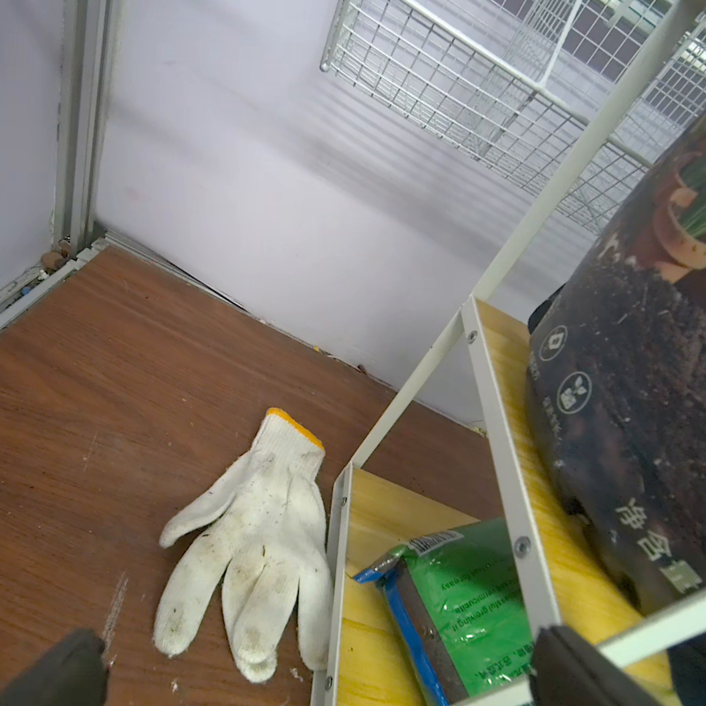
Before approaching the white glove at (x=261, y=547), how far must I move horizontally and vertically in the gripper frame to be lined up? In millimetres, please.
36 mm to the left and 148 mm down.

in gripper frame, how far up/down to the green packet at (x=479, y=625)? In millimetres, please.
137 mm down.

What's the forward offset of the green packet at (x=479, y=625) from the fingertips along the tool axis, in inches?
4.4 in.

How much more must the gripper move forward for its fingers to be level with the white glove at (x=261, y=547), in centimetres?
18.1 cm.

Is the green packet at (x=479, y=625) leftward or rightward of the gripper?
Right.

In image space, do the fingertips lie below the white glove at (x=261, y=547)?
Yes.

